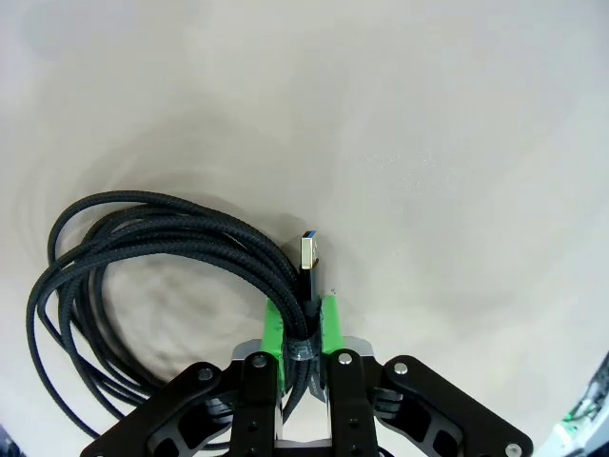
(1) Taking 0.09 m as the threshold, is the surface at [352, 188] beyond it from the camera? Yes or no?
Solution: yes
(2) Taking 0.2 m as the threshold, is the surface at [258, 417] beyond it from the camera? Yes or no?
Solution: no
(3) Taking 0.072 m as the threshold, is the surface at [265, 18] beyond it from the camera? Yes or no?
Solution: yes
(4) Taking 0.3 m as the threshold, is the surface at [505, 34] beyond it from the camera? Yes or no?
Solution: no
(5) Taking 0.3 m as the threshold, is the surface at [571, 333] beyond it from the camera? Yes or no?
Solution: no
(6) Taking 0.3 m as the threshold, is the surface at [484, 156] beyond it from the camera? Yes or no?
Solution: no
